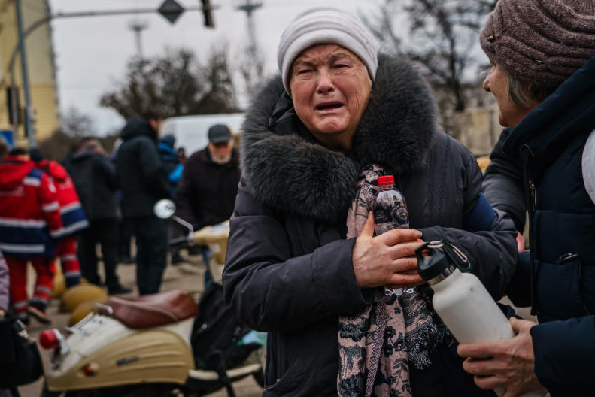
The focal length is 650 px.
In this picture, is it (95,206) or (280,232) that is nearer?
(280,232)

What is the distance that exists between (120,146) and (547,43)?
6.72m

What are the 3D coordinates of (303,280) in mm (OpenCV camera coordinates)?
(16, 215, 1704)

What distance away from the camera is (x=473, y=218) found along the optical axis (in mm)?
1963

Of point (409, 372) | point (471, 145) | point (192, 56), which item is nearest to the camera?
point (409, 372)

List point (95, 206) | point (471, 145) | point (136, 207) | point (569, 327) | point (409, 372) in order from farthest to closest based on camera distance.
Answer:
point (471, 145) > point (95, 206) > point (136, 207) > point (409, 372) > point (569, 327)

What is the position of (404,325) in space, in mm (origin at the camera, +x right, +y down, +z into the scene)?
(290, 344, 1757)

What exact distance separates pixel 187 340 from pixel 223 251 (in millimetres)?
654

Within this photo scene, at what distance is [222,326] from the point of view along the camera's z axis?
15.1ft

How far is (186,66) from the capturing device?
39491mm

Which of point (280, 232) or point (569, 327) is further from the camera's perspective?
point (280, 232)

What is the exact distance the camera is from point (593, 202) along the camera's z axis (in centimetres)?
149

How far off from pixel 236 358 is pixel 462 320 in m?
3.34

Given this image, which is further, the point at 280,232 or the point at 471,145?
the point at 471,145

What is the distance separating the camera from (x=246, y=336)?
15.4 ft

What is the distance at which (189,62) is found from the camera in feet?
130

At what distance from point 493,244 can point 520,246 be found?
54 cm

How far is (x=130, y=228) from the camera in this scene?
1129 centimetres

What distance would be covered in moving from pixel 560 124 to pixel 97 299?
6140mm

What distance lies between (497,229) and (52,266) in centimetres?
702

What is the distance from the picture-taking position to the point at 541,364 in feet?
4.73

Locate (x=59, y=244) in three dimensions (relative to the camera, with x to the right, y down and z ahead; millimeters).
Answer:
(-3018, 585, 8188)

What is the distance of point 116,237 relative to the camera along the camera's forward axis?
9.26 m
